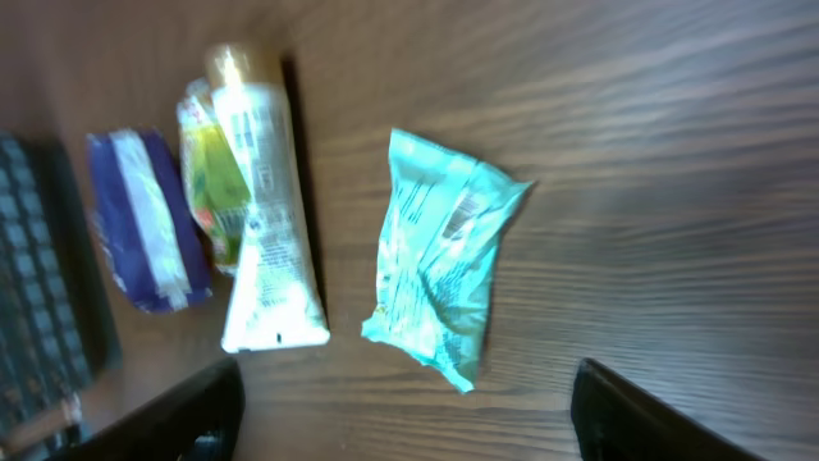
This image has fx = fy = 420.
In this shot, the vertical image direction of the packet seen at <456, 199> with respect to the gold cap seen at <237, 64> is down.
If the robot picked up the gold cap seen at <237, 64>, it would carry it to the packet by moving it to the right in the frame.
